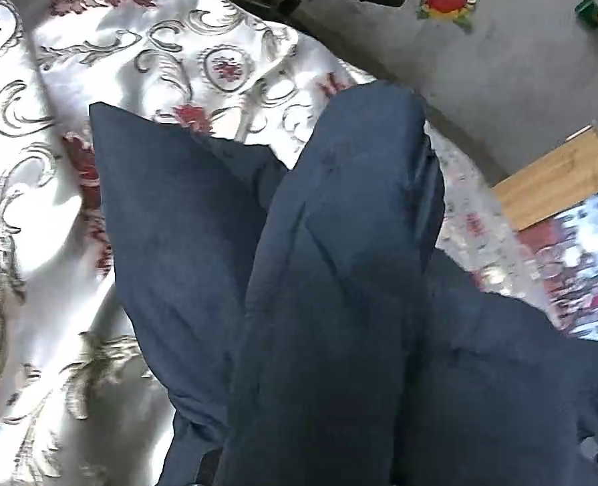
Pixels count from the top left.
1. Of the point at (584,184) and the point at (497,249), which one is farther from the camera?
The point at (584,184) is the more distant one.
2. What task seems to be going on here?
Probably folding or handling clothing
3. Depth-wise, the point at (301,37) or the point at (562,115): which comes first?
Pretty sure it's the point at (301,37).
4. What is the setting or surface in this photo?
It is an indoor scene on a shiny, ornately patterned fabric cover, with a grey floor beyond it.
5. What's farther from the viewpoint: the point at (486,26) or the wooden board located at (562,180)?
The more distant is the point at (486,26).
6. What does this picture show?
A dark navy garment or cloth lies bunched and folded on shiny silvery fabric with a red and gold floral pattern, with a grey floor and a piece of light wood visible at the upper right.
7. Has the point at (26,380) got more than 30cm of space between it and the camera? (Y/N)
N
